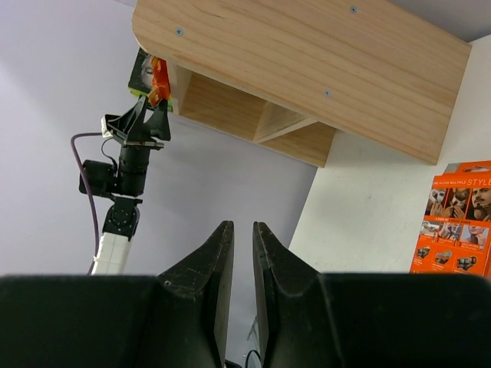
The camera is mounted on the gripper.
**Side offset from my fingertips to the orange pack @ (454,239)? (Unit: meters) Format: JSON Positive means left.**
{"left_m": -0.260}

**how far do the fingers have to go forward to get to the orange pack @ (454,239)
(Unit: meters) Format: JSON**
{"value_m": 0.101}

